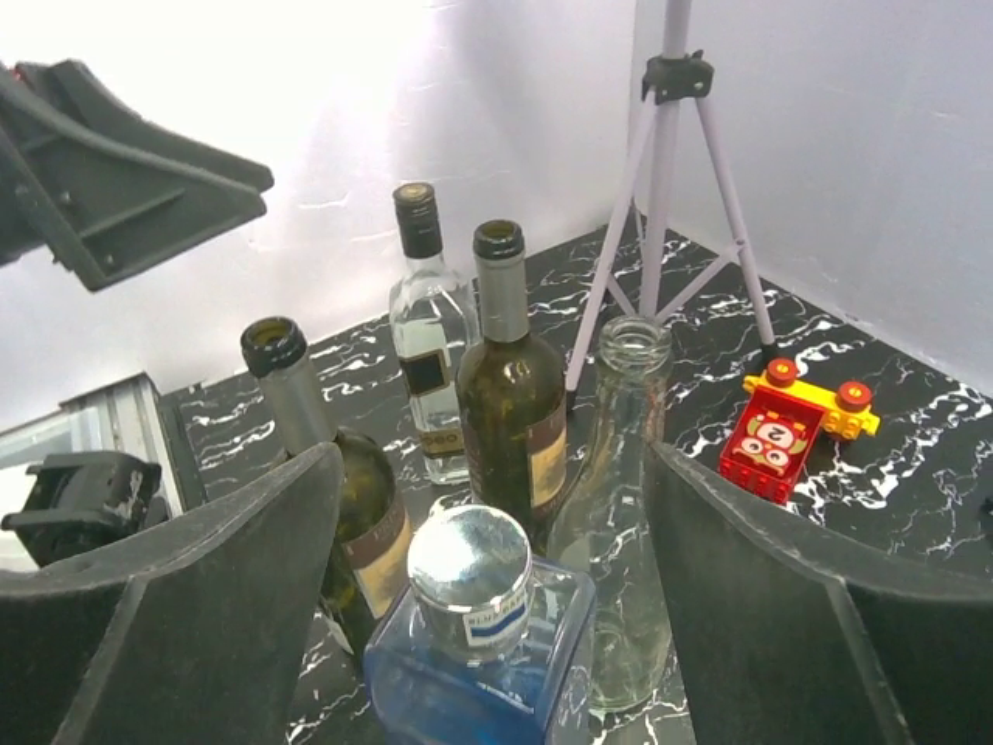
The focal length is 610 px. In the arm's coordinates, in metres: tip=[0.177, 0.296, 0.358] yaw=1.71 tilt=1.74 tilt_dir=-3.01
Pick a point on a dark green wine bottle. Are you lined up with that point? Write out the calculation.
Dark green wine bottle: at (508, 381)
Where the gripper would land, going straight down: below the picture
Gap right in the picture ≈ -0.005 m
Gap up in the picture ≈ 0.188 m
Picture right, in the arm's axes = (cos(yaw), sin(yaw)) = (cos(1.71), sin(1.71)) = (-0.139, 0.990)
Picture up, in the arm's axes = (-sin(yaw), cos(yaw)) = (-0.990, -0.139)
Move = gap right × picture right + gap up × picture up = -0.005 × (-0.139, 0.990) + 0.188 × (-0.990, -0.139) = (-0.185, -0.031) m
New position = tip + move = (0.177, 0.296) + (-0.185, -0.031) = (-0.008, 0.265) m
Distance to move = √((-0.185)² + (-0.031)²) = 0.188 m
Lined up (within 0.02 m)? 0.188 ≥ 0.02, so no
